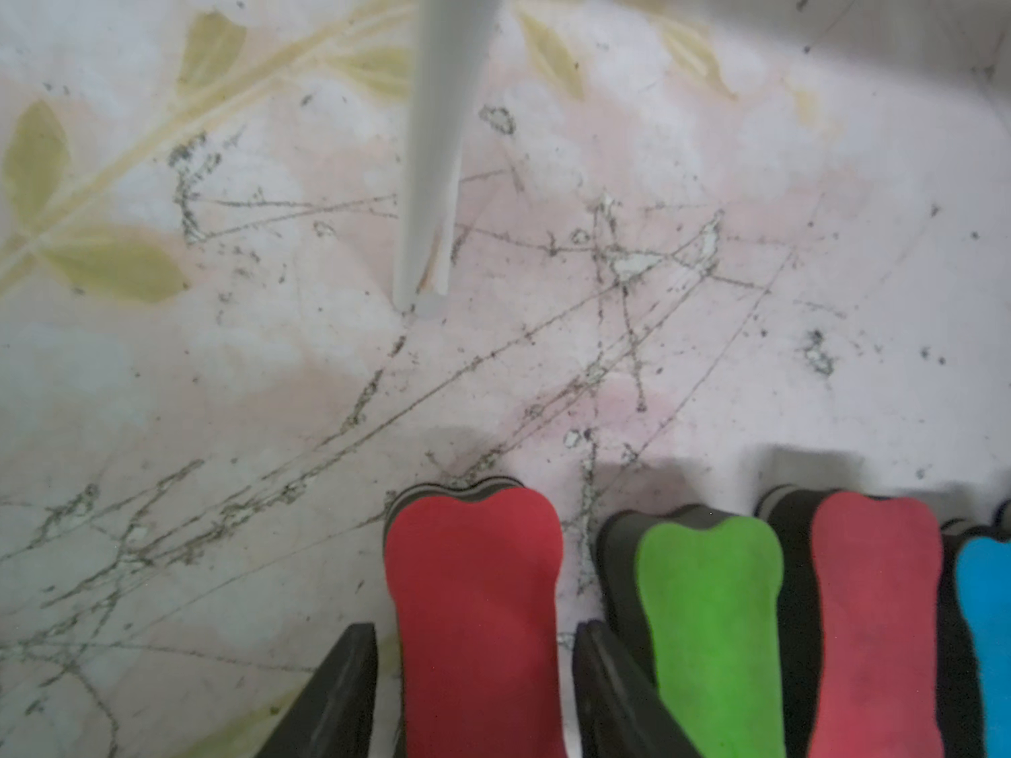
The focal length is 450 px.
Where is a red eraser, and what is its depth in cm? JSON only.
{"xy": [473, 560], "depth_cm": 9.2}
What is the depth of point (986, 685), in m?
0.115
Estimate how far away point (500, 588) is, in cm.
9.2
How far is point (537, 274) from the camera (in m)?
0.120
